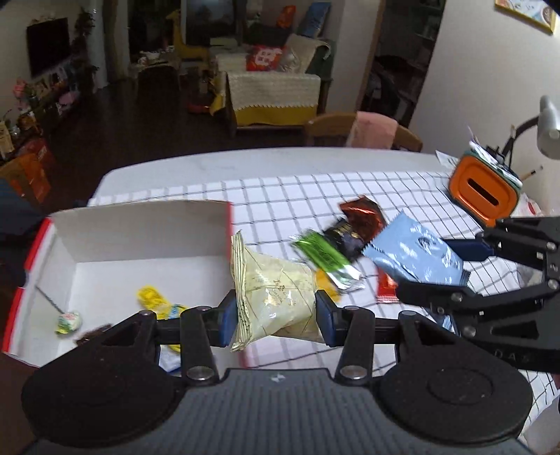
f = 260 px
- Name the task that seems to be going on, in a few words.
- Sorting packets into a white box.
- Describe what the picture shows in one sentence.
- Black robot grippers work over a table with a grid-patterned cover, where a white box with a few items inside sits to the left of a scattering of colourful packets, with a furnished room behind.
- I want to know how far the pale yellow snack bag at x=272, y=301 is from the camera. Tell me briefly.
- Roughly 13.4 centimetres from the viewpoint.
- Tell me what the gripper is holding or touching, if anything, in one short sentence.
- The gripper is holding a shiny, pale gold or clear crinkly packet between its black fingers.
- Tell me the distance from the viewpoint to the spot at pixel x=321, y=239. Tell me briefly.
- 40.7 centimetres or so.
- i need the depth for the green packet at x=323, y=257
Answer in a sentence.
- I'd say 38.4 centimetres.
